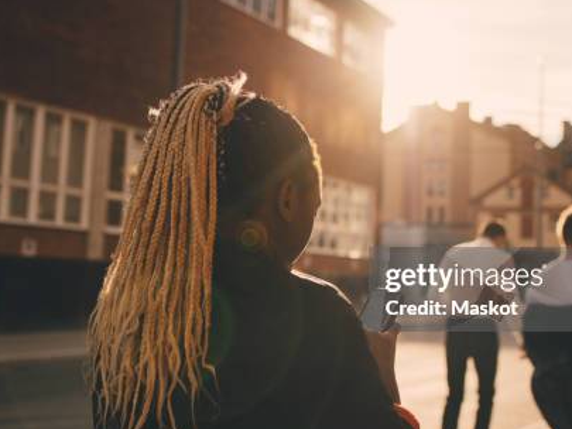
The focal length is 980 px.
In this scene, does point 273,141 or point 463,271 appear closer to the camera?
point 273,141

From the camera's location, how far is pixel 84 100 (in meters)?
21.2

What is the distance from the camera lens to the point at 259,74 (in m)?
28.6

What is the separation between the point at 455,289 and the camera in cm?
472

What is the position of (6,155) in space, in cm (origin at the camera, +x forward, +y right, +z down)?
(1946, -553, -116)

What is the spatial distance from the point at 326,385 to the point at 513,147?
258ft

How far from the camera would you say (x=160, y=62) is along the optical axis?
2346cm

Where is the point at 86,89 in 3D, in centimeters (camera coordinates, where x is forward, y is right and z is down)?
(2127, -431, -271)

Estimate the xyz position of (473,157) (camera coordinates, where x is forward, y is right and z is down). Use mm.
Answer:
(78033, 14940, -4550)

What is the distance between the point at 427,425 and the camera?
32.4 feet

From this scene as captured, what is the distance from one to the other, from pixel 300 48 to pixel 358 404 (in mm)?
30161

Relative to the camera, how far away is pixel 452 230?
7636 centimetres

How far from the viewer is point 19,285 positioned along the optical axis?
768 inches

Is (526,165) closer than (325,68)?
No

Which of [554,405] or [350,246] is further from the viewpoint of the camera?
[350,246]

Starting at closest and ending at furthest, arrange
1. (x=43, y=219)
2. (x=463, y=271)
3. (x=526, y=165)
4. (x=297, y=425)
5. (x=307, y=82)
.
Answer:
(x=297, y=425), (x=463, y=271), (x=43, y=219), (x=307, y=82), (x=526, y=165)

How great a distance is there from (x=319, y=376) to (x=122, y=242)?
0.46 m

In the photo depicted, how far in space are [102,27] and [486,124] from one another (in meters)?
61.6

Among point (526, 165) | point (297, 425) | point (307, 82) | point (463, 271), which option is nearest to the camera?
point (297, 425)

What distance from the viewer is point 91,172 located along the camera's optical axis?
2194 cm

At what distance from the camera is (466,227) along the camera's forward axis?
2998 inches

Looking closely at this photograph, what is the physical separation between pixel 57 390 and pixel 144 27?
514 inches

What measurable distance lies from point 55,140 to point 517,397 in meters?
12.0
